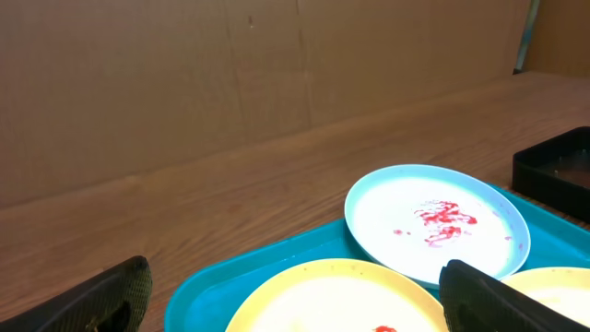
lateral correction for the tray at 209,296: Left
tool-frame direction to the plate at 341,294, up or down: Down
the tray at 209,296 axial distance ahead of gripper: 14.2 centimeters
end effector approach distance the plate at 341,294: 13.1 centimeters
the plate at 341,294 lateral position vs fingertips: 4.4 centimeters right
